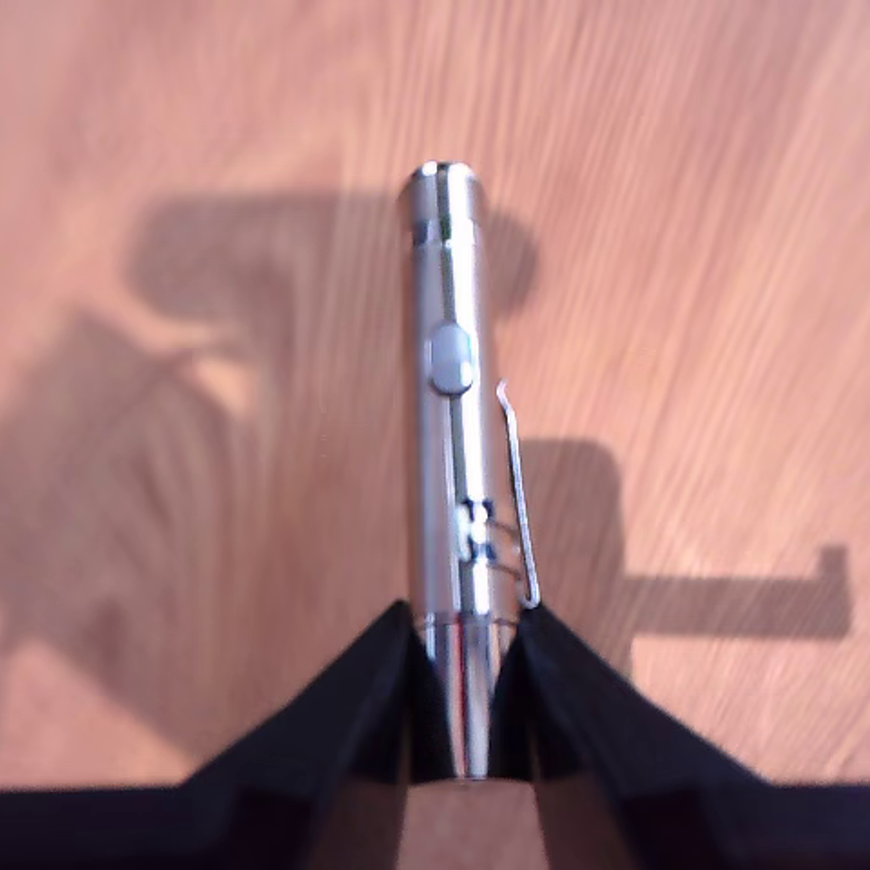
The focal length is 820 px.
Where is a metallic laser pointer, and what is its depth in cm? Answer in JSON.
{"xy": [473, 575], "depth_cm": 11.3}
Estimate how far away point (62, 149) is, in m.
0.204
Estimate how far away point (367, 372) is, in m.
0.191
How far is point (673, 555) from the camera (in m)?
0.180
